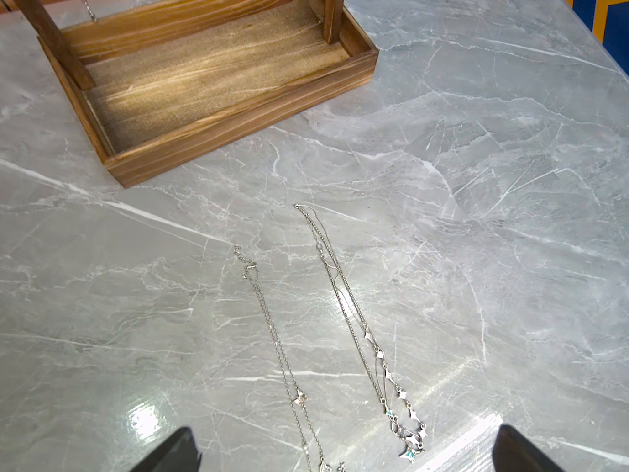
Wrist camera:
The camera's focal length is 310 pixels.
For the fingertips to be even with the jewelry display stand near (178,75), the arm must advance 33.1 centimeters.
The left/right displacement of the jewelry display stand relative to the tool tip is 18.5 centimeters left.
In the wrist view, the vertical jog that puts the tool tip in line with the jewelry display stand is 11.4 centimeters up.
